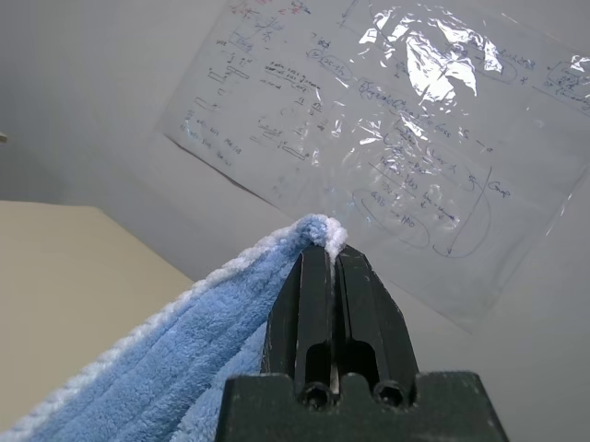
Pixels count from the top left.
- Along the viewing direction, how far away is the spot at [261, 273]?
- 13.9 cm
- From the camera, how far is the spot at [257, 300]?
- 13.6 cm
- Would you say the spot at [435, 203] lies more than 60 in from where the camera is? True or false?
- false
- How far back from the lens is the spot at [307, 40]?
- 85.7 cm
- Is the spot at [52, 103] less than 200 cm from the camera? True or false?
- true
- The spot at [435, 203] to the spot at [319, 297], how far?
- 74.1 cm
